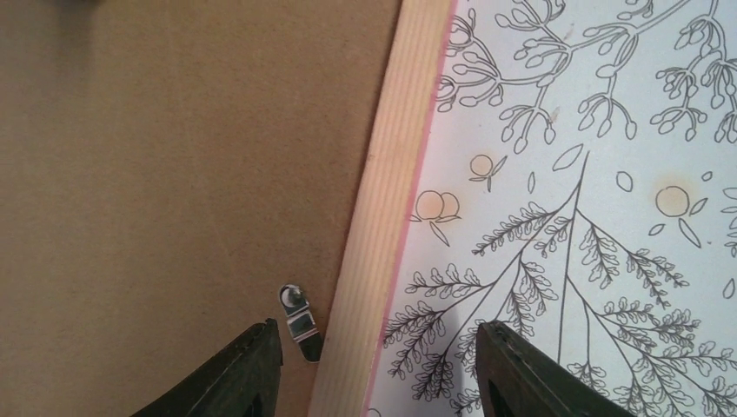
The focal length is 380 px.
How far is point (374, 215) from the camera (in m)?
0.105
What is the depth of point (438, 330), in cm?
11.6
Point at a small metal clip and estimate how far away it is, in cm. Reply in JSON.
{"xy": [300, 321], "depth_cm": 11.1}
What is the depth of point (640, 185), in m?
0.111
